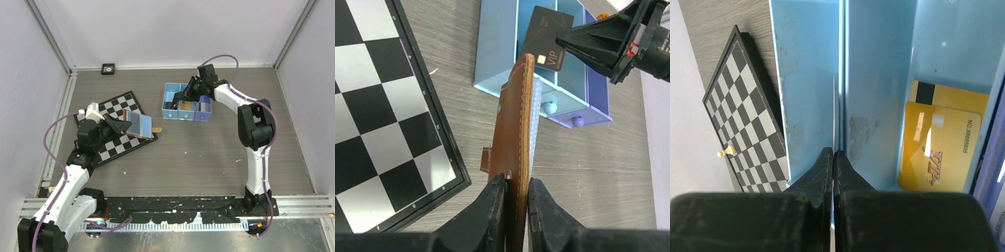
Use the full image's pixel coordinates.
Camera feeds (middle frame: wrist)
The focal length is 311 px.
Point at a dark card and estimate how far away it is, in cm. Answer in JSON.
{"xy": [548, 37], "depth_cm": 39.0}
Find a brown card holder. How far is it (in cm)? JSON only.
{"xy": [520, 137], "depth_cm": 12.1}
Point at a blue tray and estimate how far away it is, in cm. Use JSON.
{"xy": [492, 37], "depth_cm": 36.7}
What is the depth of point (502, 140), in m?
0.148
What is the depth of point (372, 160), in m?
0.251
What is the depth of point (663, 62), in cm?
37.2
